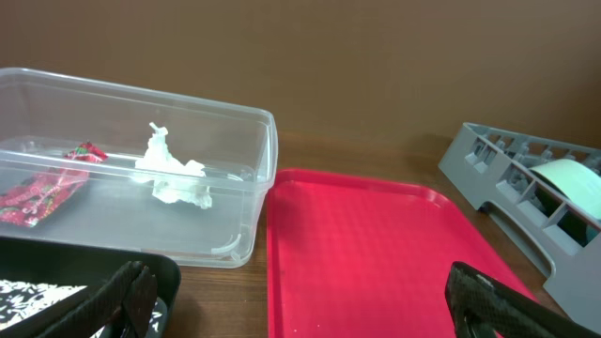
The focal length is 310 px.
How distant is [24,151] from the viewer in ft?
1.234

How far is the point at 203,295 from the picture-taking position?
0.272 m

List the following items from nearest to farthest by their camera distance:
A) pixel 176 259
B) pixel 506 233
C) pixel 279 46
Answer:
pixel 176 259, pixel 506 233, pixel 279 46

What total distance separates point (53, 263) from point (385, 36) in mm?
557

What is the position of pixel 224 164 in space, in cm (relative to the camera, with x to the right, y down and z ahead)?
(-11.1, -0.8, 44.4)

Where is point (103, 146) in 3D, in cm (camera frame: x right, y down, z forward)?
(-26.7, -3.1, 40.9)

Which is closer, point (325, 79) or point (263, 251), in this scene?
point (263, 251)

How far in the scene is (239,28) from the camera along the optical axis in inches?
20.09

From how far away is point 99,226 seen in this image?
30.7 centimetres

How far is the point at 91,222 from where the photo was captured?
30.9 cm

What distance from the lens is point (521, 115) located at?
2.150 feet

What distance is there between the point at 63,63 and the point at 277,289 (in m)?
0.527

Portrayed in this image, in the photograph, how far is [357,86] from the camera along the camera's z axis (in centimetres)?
58.6

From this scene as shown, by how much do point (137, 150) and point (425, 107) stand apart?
0.533 meters

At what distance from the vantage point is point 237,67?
544mm

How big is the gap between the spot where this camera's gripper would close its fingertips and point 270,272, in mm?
215

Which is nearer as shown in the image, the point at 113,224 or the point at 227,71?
the point at 113,224

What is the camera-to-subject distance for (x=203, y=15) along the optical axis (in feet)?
1.618

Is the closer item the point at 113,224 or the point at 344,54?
the point at 113,224

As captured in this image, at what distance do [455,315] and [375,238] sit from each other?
30.8cm

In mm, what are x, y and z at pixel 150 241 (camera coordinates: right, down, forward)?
(-152, 72, 306)

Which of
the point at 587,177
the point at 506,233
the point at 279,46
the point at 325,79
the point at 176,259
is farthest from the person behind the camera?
the point at 325,79

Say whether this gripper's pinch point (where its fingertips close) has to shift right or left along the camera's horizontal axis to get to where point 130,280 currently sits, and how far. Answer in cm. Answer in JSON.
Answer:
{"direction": "left", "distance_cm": 4.6}

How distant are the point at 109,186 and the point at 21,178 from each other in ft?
0.204

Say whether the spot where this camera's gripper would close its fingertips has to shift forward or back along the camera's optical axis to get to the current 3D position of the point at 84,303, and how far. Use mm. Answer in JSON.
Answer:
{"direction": "back", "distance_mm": 29}

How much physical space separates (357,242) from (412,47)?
1.271ft

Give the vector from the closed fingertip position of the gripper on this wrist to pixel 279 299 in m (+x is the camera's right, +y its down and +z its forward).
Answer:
(-0.020, 0.086, 0.188)
